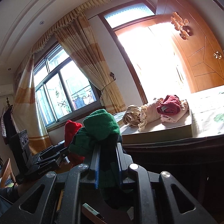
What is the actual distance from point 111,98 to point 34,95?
5.633 feet

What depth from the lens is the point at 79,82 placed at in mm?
1826

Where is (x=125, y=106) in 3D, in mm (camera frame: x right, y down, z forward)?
(198, -81, 1582)

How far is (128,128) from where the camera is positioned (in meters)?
0.445

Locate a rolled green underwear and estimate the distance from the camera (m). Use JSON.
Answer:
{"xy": [101, 124], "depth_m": 0.126}

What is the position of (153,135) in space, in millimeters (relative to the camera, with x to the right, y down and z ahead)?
(100, 55, 237)

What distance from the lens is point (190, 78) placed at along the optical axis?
1.226 metres

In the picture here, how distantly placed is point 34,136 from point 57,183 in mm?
2377

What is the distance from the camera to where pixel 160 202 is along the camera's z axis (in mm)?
53

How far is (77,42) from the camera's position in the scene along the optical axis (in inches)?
57.76

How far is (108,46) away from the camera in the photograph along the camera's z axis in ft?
4.822

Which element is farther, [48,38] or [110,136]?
[48,38]

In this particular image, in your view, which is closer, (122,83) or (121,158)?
(121,158)

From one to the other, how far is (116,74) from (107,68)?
158 mm

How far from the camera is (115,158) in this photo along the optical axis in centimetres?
11.3

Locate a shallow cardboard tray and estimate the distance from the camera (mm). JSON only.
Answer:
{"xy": [157, 133], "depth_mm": 230}

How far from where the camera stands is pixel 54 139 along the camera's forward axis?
2179 mm

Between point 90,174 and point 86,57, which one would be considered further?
point 86,57

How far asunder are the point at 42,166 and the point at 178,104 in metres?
0.409
